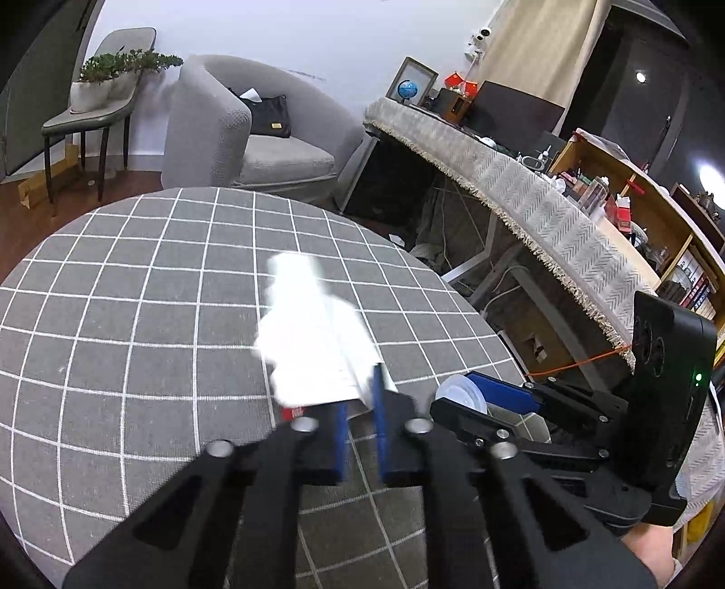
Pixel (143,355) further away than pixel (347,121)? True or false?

false

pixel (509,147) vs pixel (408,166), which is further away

pixel (408,166)

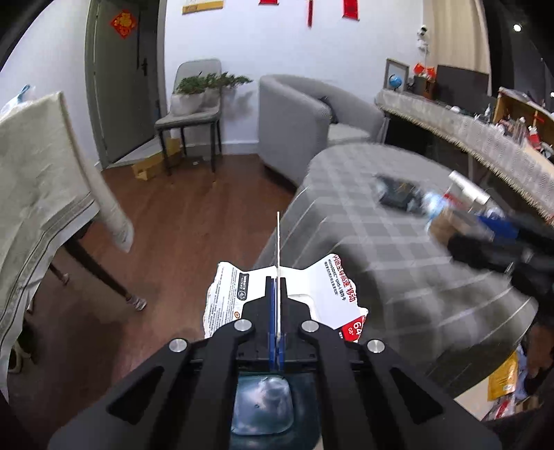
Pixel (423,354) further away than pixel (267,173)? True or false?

false

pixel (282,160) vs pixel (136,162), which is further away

pixel (136,162)

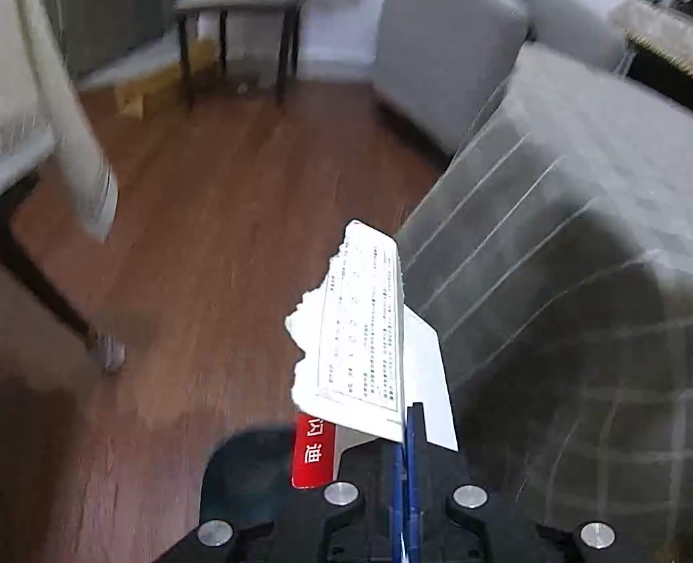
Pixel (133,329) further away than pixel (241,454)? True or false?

true

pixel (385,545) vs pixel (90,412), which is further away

pixel (90,412)

